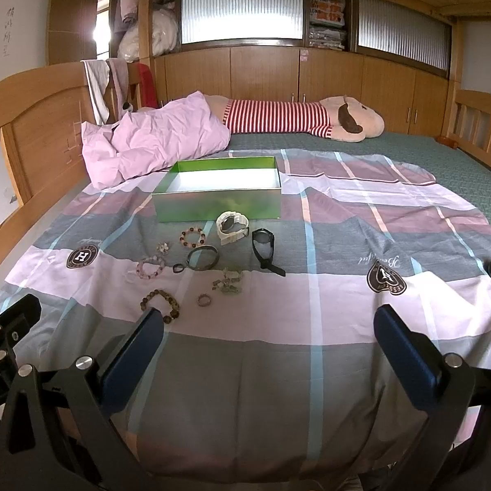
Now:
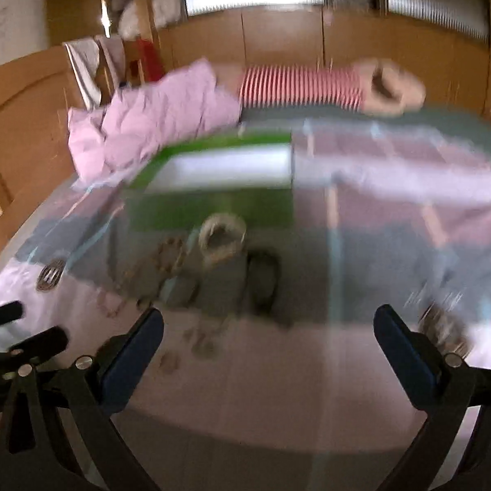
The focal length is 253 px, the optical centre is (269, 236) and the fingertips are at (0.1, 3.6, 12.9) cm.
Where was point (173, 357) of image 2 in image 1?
[206, 297]
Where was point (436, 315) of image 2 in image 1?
[379, 270]
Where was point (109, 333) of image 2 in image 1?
[152, 288]
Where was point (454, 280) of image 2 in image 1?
[394, 251]
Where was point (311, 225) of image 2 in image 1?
[292, 216]
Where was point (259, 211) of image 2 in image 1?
[255, 209]
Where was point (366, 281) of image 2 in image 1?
[330, 250]
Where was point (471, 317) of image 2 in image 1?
[406, 273]
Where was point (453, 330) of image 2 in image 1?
[393, 278]
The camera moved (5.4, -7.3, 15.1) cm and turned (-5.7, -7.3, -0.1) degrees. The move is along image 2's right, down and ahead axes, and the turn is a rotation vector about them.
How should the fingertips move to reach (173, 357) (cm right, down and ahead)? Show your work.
In image 1: (206, 297)
Lens distortion: too large to triangulate
Depth by eye ≈ 22.9 cm
Right of the camera ≈ -10.1 cm
Down from the camera ≈ 12.7 cm
From the fingertips = (right, down, depth) - fingertips = (-10.1, 12.7, 22.9) - (0.1, 3.6, 12.9) = (-10.2, 9.1, 10.0) cm
Between the fingers? no
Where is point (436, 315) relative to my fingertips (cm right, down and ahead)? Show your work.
In image 1: (379, 270)
Lens distortion: too large to triangulate
Depth by eye ≈ 22.6 cm
Right of the camera ≈ 18.6 cm
Down from the camera ≈ 8.9 cm
From the fingertips = (right, down, depth) - fingertips = (18.6, 8.9, 22.6) - (0.1, 3.6, 12.9) = (18.5, 5.3, 9.7) cm
Between the fingers? no
